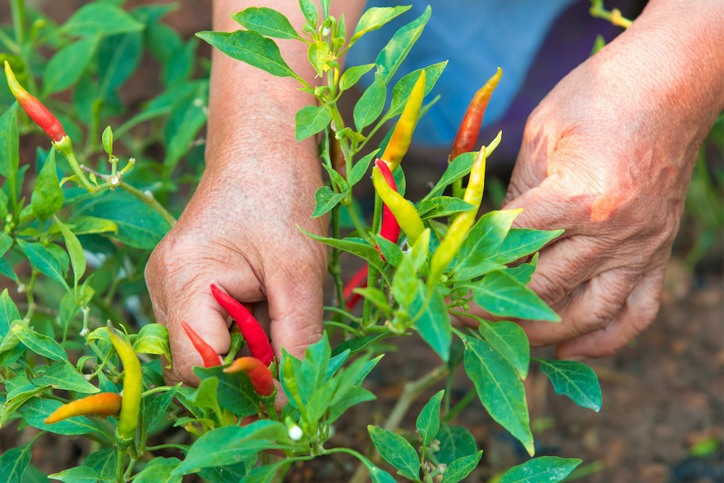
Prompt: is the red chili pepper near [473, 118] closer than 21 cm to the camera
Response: no

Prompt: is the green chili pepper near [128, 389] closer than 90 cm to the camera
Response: yes

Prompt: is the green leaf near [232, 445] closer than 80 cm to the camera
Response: yes

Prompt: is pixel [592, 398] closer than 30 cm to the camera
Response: no

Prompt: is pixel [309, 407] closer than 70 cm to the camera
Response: yes

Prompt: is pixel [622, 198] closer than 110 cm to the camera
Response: yes

